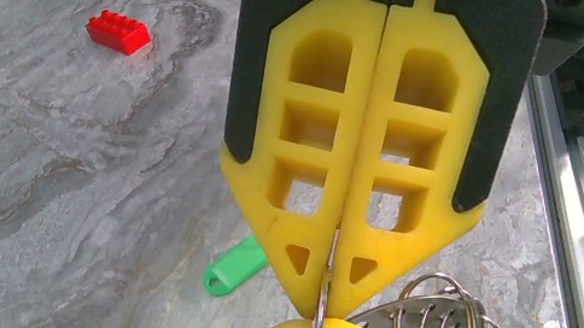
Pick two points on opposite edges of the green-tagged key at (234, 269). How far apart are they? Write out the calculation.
True size ≈ 2.2 cm
Edges: (223, 254), (244, 282)
Apparent size = √((244 − 223)² + (282 − 254)²) = 35 px
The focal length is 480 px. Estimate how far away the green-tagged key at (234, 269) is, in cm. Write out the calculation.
Depth = focal length × true size / apparent size = 480 × 2.2 / 35 = 30.2 cm
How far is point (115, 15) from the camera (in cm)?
49.2
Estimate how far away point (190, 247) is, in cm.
30.6
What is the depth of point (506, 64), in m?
0.082
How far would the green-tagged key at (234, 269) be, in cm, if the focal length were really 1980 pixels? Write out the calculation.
Depth = focal length × true size / apparent size = 1980 × 2.2 / 35 = 124.5 cm
